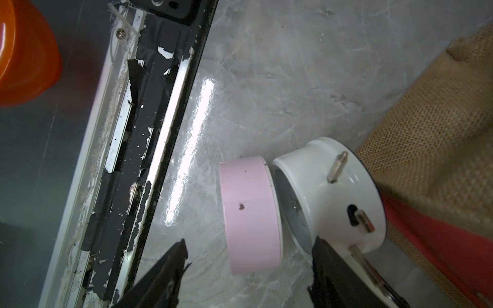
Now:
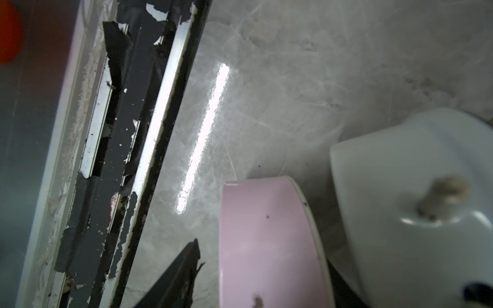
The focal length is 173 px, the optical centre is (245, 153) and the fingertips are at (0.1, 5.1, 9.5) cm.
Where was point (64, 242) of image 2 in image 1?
[90, 225]
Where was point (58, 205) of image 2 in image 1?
[87, 195]
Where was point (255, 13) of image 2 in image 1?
[234, 54]
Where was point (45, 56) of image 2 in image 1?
[80, 83]
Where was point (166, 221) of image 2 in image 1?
[173, 202]
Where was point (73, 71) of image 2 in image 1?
[102, 94]
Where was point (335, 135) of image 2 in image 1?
[290, 132]
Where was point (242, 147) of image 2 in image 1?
[228, 143]
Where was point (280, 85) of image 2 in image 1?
[252, 101]
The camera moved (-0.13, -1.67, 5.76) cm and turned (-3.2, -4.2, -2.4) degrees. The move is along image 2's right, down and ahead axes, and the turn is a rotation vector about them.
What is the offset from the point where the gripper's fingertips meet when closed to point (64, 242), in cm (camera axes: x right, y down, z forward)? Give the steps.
Same point in image 1: (90, 225)
Lens distortion: small
Corrected for the turn = (90, 225) rotated by (3.2, 4.2, 2.4) degrees = (112, 204)
Parallax in x = 112 − 64 = 48 px
Pixels from centre = 112 − 245 = -133 px
Depth = (focal length × move right − pixels from centre × move ahead) ÷ parallax = (173 × (-0.13) − (-133) × 5.76) ÷ 48 = (-22.49 − (-766.08)) ÷ 48 = 743.59 ÷ 48 = 15.5 cm
Right of the camera ≈ -16.3 cm
Down from the camera ≈ 7.4 cm
Offset = (right, down, depth) − fingertips = (-16.3, 7.4, 15.5) − (0.1, 5.1, 9.5) = (-16.4, 2.3, 6.0) cm
Is that point where the fingertips would close? no
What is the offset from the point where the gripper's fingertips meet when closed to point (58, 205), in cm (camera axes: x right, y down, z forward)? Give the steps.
Same point in image 1: (87, 195)
Lens distortion: small
Corrected for the turn = (87, 195) rotated by (3.2, 4.2, 2.4) degrees = (109, 177)
Parallax in x = 109 − 58 = 51 px
Pixels from centre = 109 − 245 = -136 px
Depth = (focal length × move right − pixels from centre × move ahead) ÷ parallax = (173 × (-0.13) − (-136) × 5.76) ÷ 51 = (-22.49 − (-783.36)) ÷ 51 = 760.87 ÷ 51 = 14.9 cm
Right of the camera ≈ -16.1 cm
Down from the camera ≈ 4.2 cm
Offset = (right, down, depth) − fingertips = (-16.1, 4.2, 14.9) − (0.1, 5.1, 9.5) = (-16.2, -0.9, 5.4) cm
Is that point where the fingertips would close? no
